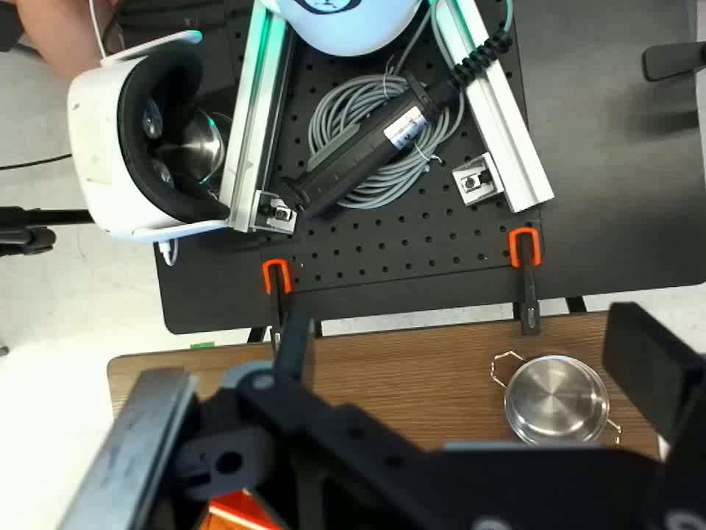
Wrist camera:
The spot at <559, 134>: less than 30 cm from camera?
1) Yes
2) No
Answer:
2)
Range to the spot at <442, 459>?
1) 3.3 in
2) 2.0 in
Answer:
1)
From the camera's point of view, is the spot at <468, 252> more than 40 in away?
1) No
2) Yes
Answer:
1)
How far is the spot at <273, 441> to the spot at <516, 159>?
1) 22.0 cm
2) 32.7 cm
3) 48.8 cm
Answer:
3)
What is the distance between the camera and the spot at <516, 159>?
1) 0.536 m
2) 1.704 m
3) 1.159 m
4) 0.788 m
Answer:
1)
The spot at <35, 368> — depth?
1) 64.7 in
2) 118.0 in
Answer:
1)
